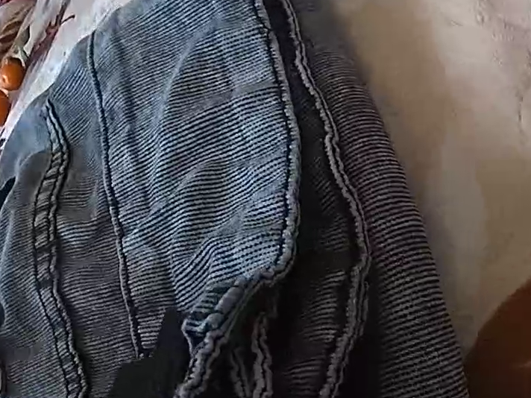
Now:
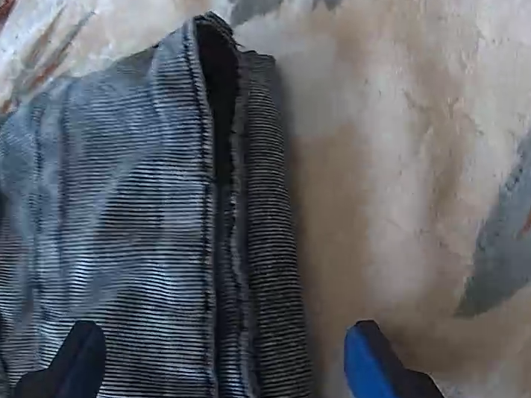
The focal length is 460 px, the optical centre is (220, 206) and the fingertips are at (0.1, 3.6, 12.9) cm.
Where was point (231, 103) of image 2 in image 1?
out of view
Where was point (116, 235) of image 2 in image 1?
[188, 109]
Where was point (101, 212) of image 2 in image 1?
[168, 100]
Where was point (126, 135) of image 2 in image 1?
[178, 26]
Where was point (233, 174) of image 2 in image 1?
[289, 20]
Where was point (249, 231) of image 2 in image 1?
[314, 60]
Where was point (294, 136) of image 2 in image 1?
[344, 6]
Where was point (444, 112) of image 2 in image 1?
out of view
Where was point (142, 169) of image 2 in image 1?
[200, 46]
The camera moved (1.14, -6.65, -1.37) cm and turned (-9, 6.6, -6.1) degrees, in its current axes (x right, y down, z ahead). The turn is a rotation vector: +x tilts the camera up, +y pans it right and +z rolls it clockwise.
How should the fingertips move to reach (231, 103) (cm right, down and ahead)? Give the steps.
Match in image 1: out of view, so can't triangulate
Depth ≈ 14.4 cm
Right of the camera = (x − centre x) × depth / focal length = (231 − 220) × 14.4 / 460 = 0.3 cm
Down from the camera = (y − centre y) × depth / focal length = (103 − 206) × 14.4 / 460 = -3.2 cm
From the fingertips = (right, down, depth) − fingertips = (0.3, -3.2, 14.4) − (0.1, 3.6, 12.9) = (0.2, -6.8, 1.5) cm
Is that point where the fingertips would close? no
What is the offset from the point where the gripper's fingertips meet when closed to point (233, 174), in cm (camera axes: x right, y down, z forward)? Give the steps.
Match in image 1: (289, 20)
Lens distortion: noticeable, but triangulation still works here
Without the rotation = (289, 20) rotated by (9, -6.6, 6.1) degrees = (263, -61)
Disparity in y = -61 − 174 = -235 px
Pixels from centre = -61 − 206 = -267 px
Depth = (focal length × move down − pixels from centre × move ahead) / disparity = (460 × (-6.65) − (-267) × (-1.37)) / (-235) = (-3059 − 365.79) / (-235) = -3424.79 / (-235) = 14.6 cm
Right of the camera = (x − centre x) × depth / focal length = (233 − 220) × 14.6 / 460 = 0.4 cm
Down from the camera = (y − centre y) × depth / focal length = (174 − 206) × 14.6 / 460 = -1.0 cm
From the fingertips = (right, down, depth) − fingertips = (0.4, -1.0, 14.6) − (0.1, 3.6, 12.9) = (0.3, -4.6, 1.7) cm
Is that point where the fingertips would close? no
